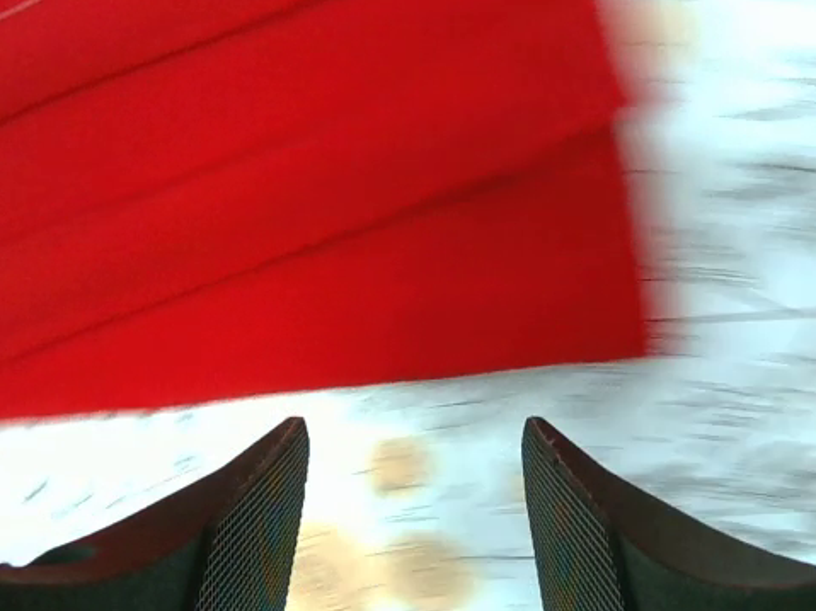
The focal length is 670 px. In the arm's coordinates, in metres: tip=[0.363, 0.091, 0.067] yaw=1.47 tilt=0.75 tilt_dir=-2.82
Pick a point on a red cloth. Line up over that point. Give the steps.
Red cloth: at (205, 164)
Spot straight below the gripper: (483, 374)
Error right in the image ≈ -0.093 m
Error up in the image ≈ 0.062 m
Image right, in the arm's axes = (cos(yaw), sin(yaw)) = (cos(1.47), sin(1.47)) = (0.101, 0.995)
Image up, in the arm's axes = (-sin(yaw), cos(yaw)) = (-0.995, 0.101)
Move = error right · image right + error up · image up = -0.093 · (0.101, 0.995) + 0.062 · (-0.995, 0.101) = (-0.071, -0.086) m
Target = tip + move = (0.363, 0.091) + (-0.071, -0.086) = (0.292, 0.005) m
Length of the move = √((-0.071)² + (-0.086)²) = 0.112 m
Lined up to begin with (within 0.02 m)? 0.112 ≥ 0.02, so no
